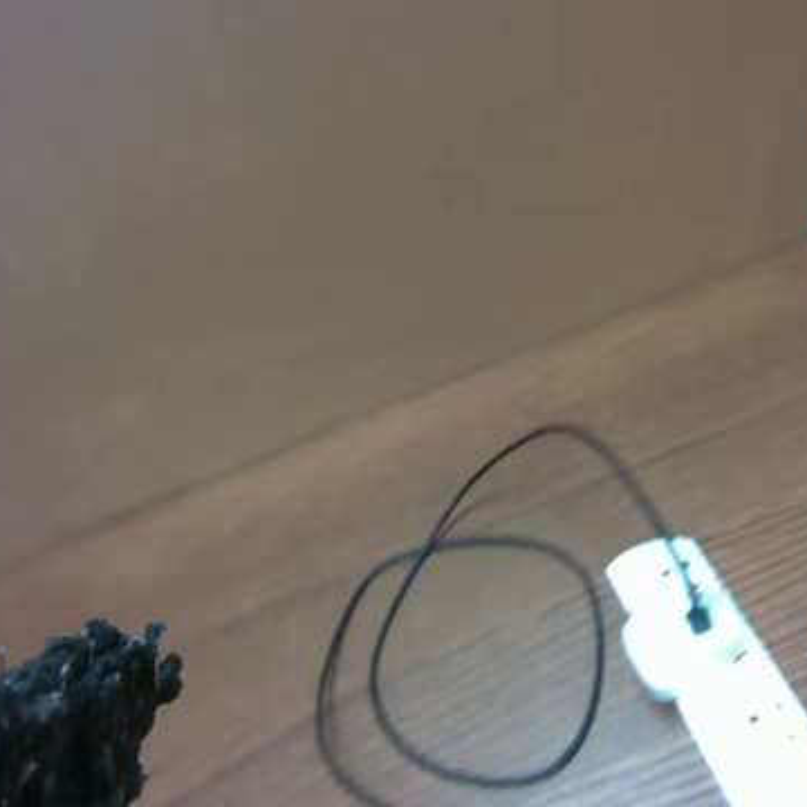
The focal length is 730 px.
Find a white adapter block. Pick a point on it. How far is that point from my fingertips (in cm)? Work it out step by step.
Where the fingertips would meet: at (502, 667), depth ≈ 9.5 cm
White adapter block: at (707, 671), depth ≈ 44.8 cm
Ahead = object depth - fingertip depth = 44.8 - 9.5 = 35.3 cm
Right of the fingertips ≈ 12.6 cm
Down from the fingertips ≈ 13.3 cm
Straight-line distance = √(ahead² + right² + down²) = √(35.3² + 12.6² + 13.3²) = 39.8 cm
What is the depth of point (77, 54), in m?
0.442
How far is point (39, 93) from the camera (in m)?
0.449
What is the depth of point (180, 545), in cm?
65.7
